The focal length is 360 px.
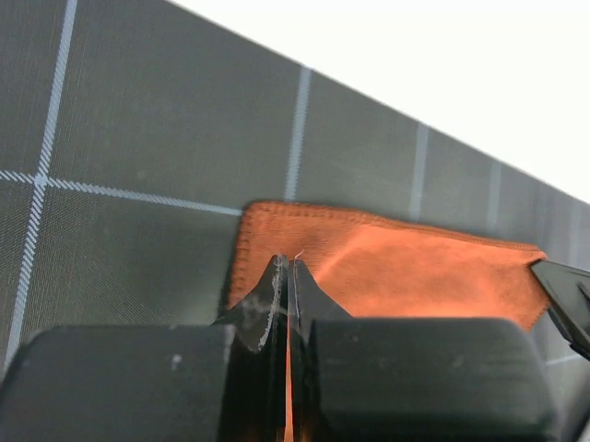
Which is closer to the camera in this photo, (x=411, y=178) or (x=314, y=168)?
(x=314, y=168)

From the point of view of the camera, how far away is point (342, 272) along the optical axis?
0.206 meters

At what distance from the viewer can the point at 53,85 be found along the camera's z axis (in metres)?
0.124

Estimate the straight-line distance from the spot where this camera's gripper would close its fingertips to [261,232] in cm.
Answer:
3.0

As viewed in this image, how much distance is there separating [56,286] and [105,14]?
101 mm

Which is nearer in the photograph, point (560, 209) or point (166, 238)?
point (166, 238)

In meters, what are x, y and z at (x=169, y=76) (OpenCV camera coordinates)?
(-0.052, -0.060, 0.147)

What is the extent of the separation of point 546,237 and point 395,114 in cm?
26.5

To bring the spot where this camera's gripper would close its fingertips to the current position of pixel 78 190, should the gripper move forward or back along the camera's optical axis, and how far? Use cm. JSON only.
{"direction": "back", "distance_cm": 2.0}

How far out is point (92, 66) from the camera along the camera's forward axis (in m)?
0.130

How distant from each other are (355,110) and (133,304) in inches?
6.06

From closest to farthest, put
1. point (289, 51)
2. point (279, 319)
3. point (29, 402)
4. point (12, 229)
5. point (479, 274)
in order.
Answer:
point (29, 402) → point (279, 319) → point (12, 229) → point (289, 51) → point (479, 274)

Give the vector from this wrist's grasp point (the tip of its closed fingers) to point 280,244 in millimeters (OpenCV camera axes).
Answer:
(-4, -8, 31)

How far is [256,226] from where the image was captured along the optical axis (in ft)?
0.563

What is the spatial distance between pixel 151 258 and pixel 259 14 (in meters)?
0.120

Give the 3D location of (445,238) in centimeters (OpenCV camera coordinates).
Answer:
(10.5, 1.1, 25.2)

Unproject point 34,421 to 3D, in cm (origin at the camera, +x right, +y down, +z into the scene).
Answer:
(-2.1, 1.6, 2.9)

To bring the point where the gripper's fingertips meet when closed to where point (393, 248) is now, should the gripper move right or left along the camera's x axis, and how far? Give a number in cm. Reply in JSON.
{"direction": "right", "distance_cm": 6.4}

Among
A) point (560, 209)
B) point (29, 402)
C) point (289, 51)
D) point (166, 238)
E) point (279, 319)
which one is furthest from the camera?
point (560, 209)

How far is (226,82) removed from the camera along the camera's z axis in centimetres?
16.1

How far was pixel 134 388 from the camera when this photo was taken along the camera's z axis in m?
0.031

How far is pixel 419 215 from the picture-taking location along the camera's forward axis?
0.814 feet

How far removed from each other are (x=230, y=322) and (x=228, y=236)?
8.5 centimetres

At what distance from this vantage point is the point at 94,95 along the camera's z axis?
13.1 cm

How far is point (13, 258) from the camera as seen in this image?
11.8 cm

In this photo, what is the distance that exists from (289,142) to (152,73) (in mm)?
69
